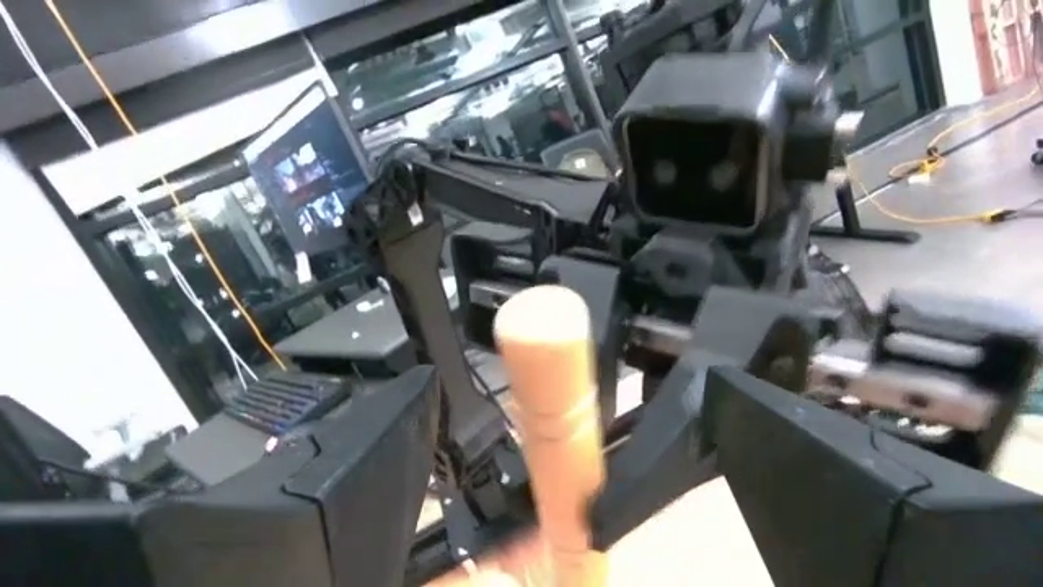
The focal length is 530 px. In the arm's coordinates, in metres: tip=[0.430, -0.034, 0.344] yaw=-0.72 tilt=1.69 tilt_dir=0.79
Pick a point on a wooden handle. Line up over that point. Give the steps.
Wooden handle: pixel (541, 326)
Where the gripper would land: (583, 386)
Error right in the image ≈ -0.002 m
Error up in the image ≈ -0.008 m, ignoring height (the point only appears above the landing spot because of the viewpoint)
Image right, in the arm's axes = (cos(yaw), sin(yaw)) = (cos(-0.72), sin(-0.72)) = (0.752, -0.659)
Image up, in the arm's axes = (-sin(yaw), cos(yaw)) = (0.659, 0.752)
Move = error right · image right + error up · image up = -0.002 · (0.752, -0.659) + (-0.008) · (0.659, 0.752) = (-0.007, -0.005) m
Target = tip + move = (0.430, -0.034) + (-0.007, -0.005) = (0.423, -0.039) m
Length of the move = √((-0.007)² + (-0.005)²) = 0.009 m
Lined up before moving (within 0.02 m)? 0.009 < 0.02, so yes
